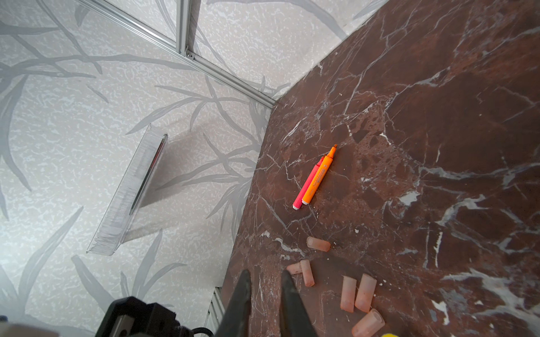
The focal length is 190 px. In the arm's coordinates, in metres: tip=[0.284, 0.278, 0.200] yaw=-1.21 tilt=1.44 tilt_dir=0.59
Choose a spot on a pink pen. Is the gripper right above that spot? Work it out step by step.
Pink pen: pixel (297, 204)
Spot straight below the gripper: (461, 322)
Offset right in the picture: about -0.152 m
Offset up in the picture: about 0.214 m
Picture right, in the arm's axes = (cos(yaw), sin(yaw)) = (cos(-1.21), sin(-1.21)) = (0.353, -0.936)
Picture up, in the arm's axes = (-sin(yaw), cos(yaw)) = (0.936, 0.353)
Move = offset right * picture right + offset up * picture up = -0.152 * (0.353, -0.936) + 0.214 * (0.936, 0.353) = (0.147, 0.218) m
Goal = tip + move = (0.284, 0.278) + (0.147, 0.218) = (0.431, 0.496) m
Distance to move = sqrt(0.147^2 + 0.218^2) = 0.263 m
Lined up (within 0.02 m)? 0.263 >= 0.02, so no
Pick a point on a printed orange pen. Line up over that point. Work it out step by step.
Printed orange pen: pixel (323, 169)
Spot straight below the gripper: (461, 322)
Offset right in the picture: about -0.065 m
Offset up in the picture: about 0.233 m
Picture right, in the arm's axes = (cos(yaw), sin(yaw)) = (cos(-1.21), sin(-1.21)) = (0.353, -0.936)
Picture up, in the arm's axes = (-sin(yaw), cos(yaw)) = (0.936, 0.353)
Move = offset right * picture right + offset up * picture up = -0.065 * (0.353, -0.936) + 0.233 * (0.936, 0.353) = (0.195, 0.143) m
Goal = tip + move = (0.284, 0.278) + (0.195, 0.143) = (0.479, 0.421) m
Distance to move = sqrt(0.195^2 + 0.143^2) = 0.242 m
Lined up before the move (within 0.02 m)? 0.242 >= 0.02, so no
